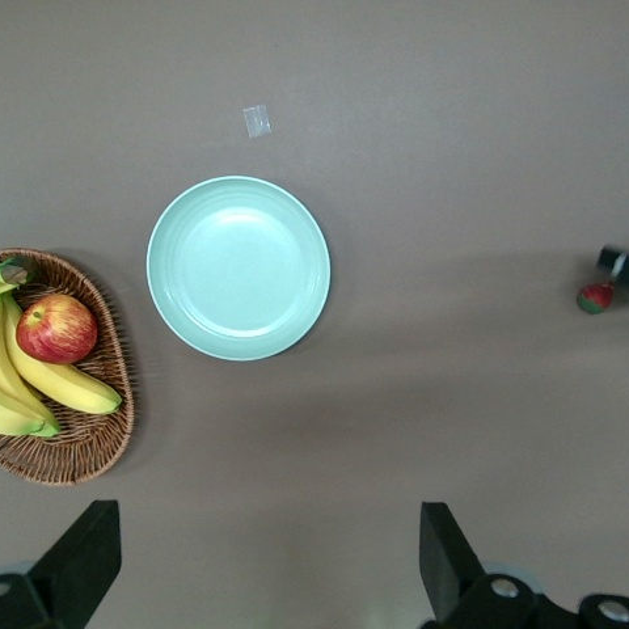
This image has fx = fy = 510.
how wide would u say the plate @ (236,266) is
19.9 cm.

How distant is the plate @ (236,266) from the small pale scrap @ (257,122)?
15.4 cm.

I'd like the distance from the camera to the small pale scrap @ (257,122).
53.5 cm.

